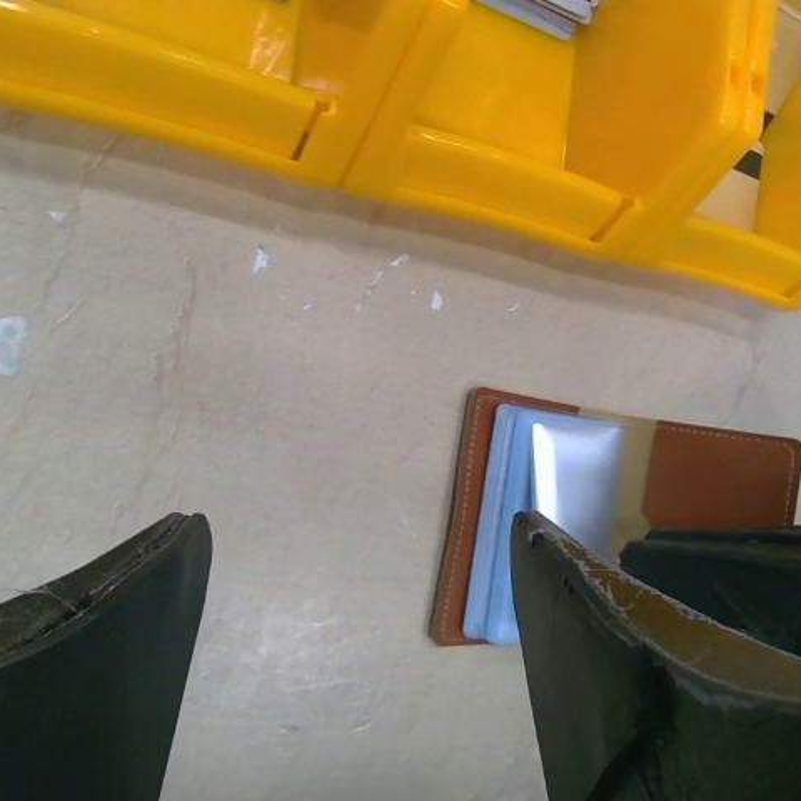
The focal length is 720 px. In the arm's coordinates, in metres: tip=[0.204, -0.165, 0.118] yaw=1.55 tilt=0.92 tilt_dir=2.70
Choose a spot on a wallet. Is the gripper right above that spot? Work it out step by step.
Wallet: pixel (700, 476)
Spot straight below the gripper: (219, 476)
Gap right in the picture ≈ 0.194 m
Gap up in the picture ≈ -0.006 m
Picture right, in the arm's axes = (cos(yaw), sin(yaw)) = (cos(1.55), sin(1.55)) = (0.021, 1.000)
Picture up, in the arm's axes = (-sin(yaw), cos(yaw)) = (-1.000, 0.021)
Move = gap right × picture right + gap up × picture up = 0.194 × (0.021, 1.000) + (-0.006) × (-1.000, 0.021) = (0.010, 0.194) m
New position = tip + move = (0.204, -0.165) + (0.010, 0.194) = (0.214, 0.029) m
Distance to move = √(0.010² + 0.194²) = 0.194 m
Lined up (within 0.02 m)? 0.194 ≥ 0.02, so no
